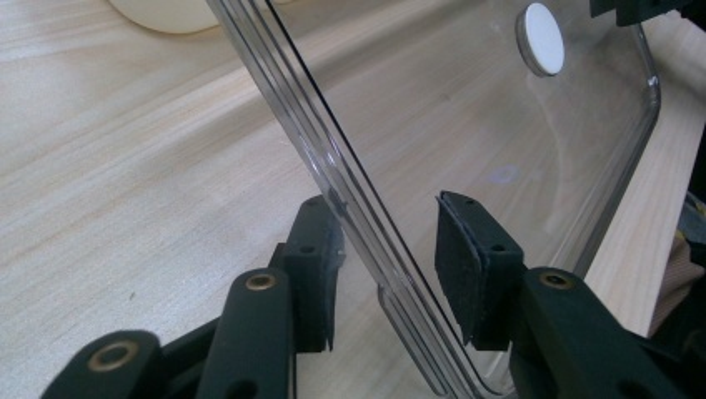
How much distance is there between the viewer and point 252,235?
5.21 inches

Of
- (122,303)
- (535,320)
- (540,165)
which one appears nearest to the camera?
(535,320)

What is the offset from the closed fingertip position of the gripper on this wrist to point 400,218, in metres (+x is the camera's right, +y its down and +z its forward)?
(0.010, 0.002, 0.042)

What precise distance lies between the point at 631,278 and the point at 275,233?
18.3cm

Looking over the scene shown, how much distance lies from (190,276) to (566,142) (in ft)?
0.73

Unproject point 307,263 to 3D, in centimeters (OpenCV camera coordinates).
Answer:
(-0.9, 1.3, 7.5)

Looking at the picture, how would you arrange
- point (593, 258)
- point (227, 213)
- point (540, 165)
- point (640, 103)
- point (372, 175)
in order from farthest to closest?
point (640, 103) > point (540, 165) > point (593, 258) > point (372, 175) > point (227, 213)

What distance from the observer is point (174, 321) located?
4.40 inches

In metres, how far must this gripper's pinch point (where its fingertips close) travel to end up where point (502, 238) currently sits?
0.04

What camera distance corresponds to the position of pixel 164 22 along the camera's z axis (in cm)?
15.4

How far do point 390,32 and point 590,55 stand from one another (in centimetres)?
18.2

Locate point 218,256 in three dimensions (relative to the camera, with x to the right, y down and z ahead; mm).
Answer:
(-46, 20, 125)

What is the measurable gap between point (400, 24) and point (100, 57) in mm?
162

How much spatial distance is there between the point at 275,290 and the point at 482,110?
18.1 cm

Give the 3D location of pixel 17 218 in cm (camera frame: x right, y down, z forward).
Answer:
(-10.4, 0.6, 11.1)

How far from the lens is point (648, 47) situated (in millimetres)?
330

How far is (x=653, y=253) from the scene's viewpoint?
200 millimetres

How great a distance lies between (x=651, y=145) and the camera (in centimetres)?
25.3

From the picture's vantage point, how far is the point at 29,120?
0.414 feet

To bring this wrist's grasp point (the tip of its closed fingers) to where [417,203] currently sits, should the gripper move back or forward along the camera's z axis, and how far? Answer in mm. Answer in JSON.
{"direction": "forward", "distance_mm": 51}

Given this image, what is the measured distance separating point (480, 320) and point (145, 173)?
121 mm

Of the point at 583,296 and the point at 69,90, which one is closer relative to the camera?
the point at 583,296

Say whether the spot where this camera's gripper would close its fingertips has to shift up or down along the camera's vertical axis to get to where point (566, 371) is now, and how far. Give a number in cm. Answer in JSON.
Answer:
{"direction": "down", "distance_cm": 1.8}

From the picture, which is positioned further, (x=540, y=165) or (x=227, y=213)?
(x=540, y=165)

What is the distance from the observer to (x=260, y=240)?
0.13 metres

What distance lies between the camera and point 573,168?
21.4 centimetres
